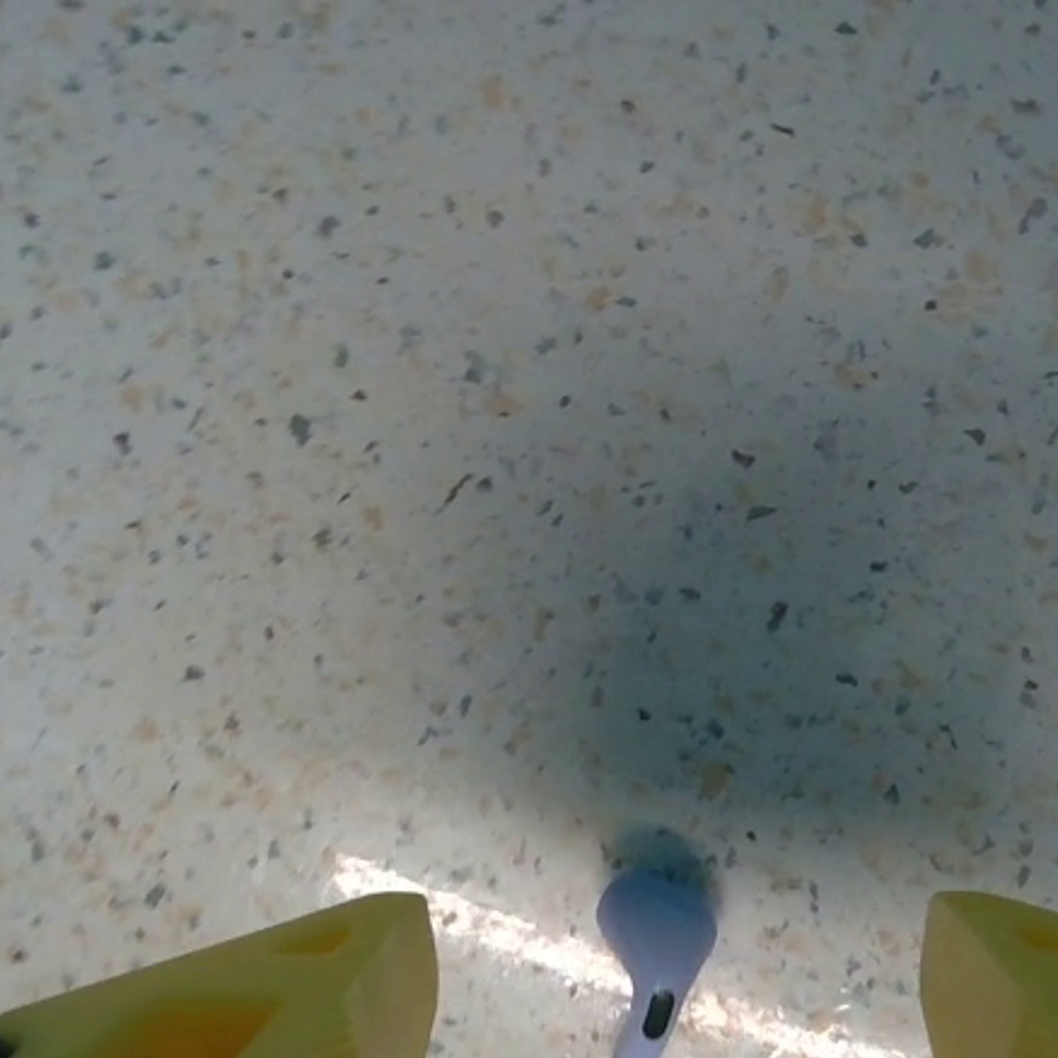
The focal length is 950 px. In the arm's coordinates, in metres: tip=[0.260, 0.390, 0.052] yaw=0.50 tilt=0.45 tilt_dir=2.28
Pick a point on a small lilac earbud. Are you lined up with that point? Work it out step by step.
Small lilac earbud: at (655, 919)
Spot straight below the gripper: (704, 831)
Offset right in the image ≈ -0.005 m
Offset up in the image ≈ -0.010 m
Image right, in the arm's axes = (cos(yaw), sin(yaw)) = (cos(0.50), sin(0.50)) = (0.878, 0.479)
Image up, in the arm's axes = (-sin(yaw), cos(yaw)) = (-0.479, 0.878)
Move = offset right · image right + offset up · image up = -0.005 · (0.878, 0.479) + (-0.010) · (-0.479, 0.878) = (0.000, -0.011) m
Goal = tip + move = (0.260, 0.390) + (0.000, -0.011) = (0.260, 0.379) m
Distance to move = √(0.000² + (-0.011)²) = 0.011 m
Lined up (within 0.02 m)? 0.011 < 0.02, so yes
